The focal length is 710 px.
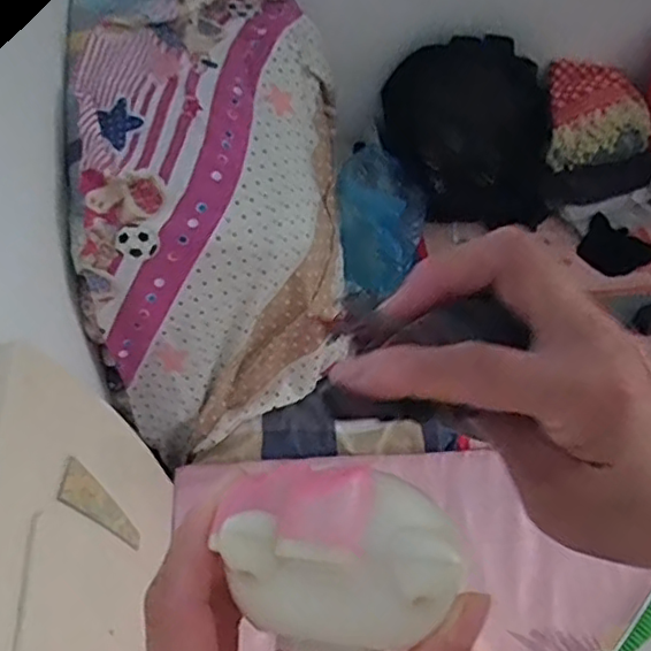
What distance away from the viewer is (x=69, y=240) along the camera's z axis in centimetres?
129.2

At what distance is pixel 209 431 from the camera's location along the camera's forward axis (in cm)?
146.6

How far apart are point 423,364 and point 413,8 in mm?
1647

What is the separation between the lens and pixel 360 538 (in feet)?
0.602

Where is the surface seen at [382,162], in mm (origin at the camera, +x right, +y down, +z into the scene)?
(133, -374, 1649)

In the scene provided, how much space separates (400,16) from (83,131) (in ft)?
2.667

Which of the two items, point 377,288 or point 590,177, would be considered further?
point 590,177

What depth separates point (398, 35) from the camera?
1717 mm

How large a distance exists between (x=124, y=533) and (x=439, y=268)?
3.119 ft

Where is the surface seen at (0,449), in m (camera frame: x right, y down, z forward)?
(-0.378, 0.145, 0.839)

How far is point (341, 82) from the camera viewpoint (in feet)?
6.012

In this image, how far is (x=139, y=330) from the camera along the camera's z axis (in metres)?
1.331

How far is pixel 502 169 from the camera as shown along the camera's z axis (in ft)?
5.929

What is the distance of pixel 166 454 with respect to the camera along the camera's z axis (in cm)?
153.1

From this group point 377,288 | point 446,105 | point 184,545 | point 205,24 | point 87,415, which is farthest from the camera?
point 446,105

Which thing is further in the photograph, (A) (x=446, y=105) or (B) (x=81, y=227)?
(A) (x=446, y=105)

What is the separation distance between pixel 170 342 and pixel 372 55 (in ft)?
2.921

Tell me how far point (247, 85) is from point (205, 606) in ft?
4.275

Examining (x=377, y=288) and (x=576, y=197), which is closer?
(x=377, y=288)

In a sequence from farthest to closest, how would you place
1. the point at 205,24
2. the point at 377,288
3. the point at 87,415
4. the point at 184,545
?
the point at 377,288 > the point at 205,24 > the point at 87,415 > the point at 184,545

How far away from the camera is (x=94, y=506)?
991 mm

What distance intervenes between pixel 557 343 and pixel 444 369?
0.130 feet

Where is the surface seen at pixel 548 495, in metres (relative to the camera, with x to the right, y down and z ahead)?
(0.076, 0.058, 0.232)
